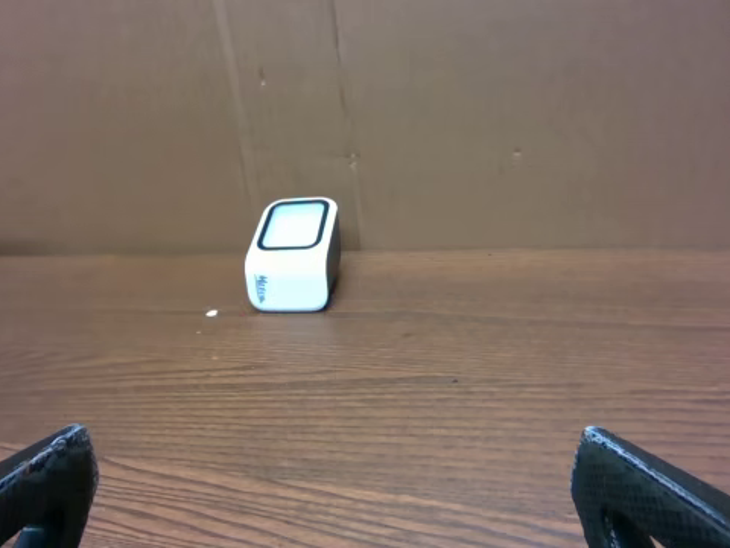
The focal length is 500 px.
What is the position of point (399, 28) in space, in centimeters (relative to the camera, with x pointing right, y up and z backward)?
(3.7, 26.8, -53.9)

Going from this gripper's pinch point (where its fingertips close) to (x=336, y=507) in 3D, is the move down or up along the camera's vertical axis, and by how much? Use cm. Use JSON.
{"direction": "down", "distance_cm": 11.0}

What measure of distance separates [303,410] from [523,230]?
14.32 inches

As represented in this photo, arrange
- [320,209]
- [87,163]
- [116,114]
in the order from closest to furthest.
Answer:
[320,209] → [116,114] → [87,163]

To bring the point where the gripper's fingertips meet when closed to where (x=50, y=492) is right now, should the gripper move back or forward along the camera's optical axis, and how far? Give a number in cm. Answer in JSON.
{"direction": "back", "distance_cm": 1.7}

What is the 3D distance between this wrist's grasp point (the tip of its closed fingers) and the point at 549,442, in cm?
28.7

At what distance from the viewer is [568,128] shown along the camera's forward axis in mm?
549

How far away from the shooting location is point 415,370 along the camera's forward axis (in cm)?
42.1

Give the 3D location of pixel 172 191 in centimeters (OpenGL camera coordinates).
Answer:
(-27.8, 12.0, -69.5)

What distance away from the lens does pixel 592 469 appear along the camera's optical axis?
0.298ft

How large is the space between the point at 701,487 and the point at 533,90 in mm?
536

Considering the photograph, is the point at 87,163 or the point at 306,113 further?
the point at 87,163

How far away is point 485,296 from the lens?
1.717 ft

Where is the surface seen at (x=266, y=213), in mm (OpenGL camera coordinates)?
(-115, 70, -568)

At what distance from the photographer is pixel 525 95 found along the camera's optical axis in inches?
21.37

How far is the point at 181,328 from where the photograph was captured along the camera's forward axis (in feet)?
1.713

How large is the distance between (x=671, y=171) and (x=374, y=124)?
326 mm

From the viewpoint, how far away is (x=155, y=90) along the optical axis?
632mm

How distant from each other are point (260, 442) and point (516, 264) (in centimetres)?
36.2

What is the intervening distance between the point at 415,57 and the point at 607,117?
0.214 meters

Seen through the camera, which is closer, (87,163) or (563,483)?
(563,483)

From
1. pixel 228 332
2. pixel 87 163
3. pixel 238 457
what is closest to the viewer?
pixel 238 457

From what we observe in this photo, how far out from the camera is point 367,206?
0.639 m

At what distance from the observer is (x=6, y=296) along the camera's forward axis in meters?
0.649

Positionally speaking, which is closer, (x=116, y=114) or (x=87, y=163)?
(x=116, y=114)

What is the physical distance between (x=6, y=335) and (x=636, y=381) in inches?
25.20

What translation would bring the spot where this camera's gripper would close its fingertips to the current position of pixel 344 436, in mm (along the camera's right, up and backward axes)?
(-9, -83, -264)
